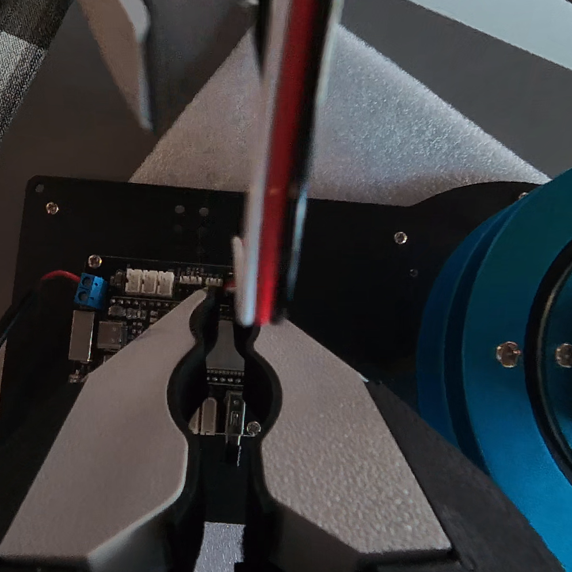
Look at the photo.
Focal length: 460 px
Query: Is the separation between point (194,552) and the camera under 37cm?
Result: Yes.
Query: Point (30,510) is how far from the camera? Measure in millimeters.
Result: 62mm.
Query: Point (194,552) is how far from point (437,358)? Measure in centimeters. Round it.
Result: 12cm.
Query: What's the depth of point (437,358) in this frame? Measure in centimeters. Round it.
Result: 14cm.
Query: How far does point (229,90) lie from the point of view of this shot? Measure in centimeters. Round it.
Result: 21cm.
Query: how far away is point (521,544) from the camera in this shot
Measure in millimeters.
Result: 66mm.
